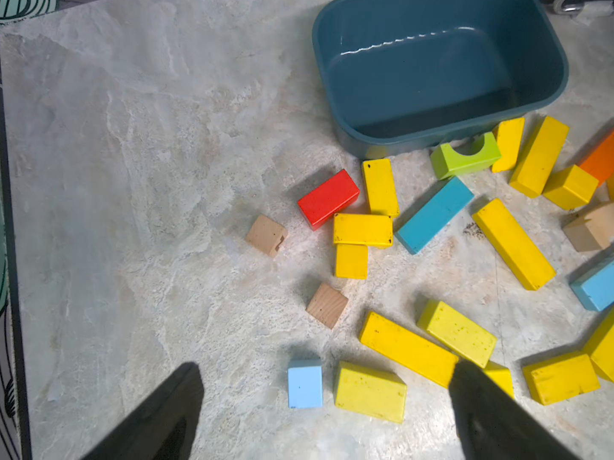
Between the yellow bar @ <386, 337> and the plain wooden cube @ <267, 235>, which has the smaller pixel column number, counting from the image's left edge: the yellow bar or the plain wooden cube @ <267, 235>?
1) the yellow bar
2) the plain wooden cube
2)
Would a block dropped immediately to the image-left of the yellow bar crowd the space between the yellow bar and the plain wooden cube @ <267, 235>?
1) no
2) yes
2)
